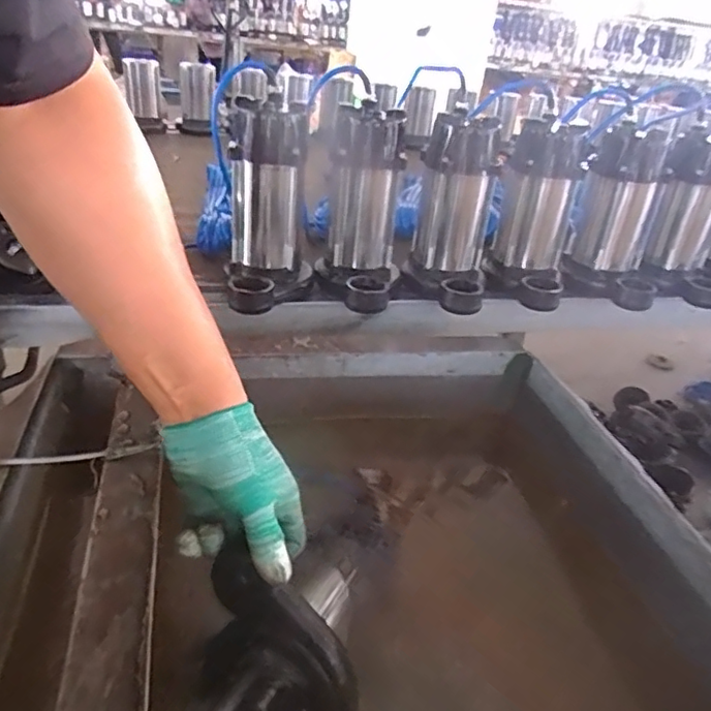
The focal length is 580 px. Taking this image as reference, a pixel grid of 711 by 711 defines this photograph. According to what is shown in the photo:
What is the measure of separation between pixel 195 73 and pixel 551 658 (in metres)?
1.519

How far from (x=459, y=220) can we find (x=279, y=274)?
10.00 inches

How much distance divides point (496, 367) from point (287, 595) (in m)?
0.416

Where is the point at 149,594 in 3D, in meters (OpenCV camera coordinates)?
(-0.136, 0.158, 0.385)

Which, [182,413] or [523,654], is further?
[523,654]

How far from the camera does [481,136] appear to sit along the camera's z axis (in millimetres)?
732

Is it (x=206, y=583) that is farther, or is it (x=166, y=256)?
(x=206, y=583)

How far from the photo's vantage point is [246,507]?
41.0 centimetres

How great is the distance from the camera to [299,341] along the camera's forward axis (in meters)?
0.702

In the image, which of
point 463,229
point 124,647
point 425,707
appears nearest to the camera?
point 124,647

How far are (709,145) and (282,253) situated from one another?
25.05 inches

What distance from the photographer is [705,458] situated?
1.740m

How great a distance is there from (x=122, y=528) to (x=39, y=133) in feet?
0.884

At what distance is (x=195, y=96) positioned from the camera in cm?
156.3

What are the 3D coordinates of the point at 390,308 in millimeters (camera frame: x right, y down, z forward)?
(48, -65, 809)

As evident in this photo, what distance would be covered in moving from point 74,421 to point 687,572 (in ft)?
2.095

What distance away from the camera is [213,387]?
1.383ft

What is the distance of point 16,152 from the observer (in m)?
0.330

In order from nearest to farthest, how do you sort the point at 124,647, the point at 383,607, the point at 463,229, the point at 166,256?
the point at 124,647 < the point at 166,256 < the point at 383,607 < the point at 463,229

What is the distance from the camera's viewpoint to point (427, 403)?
0.749 meters

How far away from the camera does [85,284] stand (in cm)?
37.8

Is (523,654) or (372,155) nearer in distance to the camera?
(523,654)

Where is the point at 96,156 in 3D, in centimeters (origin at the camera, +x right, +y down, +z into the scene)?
(-15.5, -11.9, 35.0)
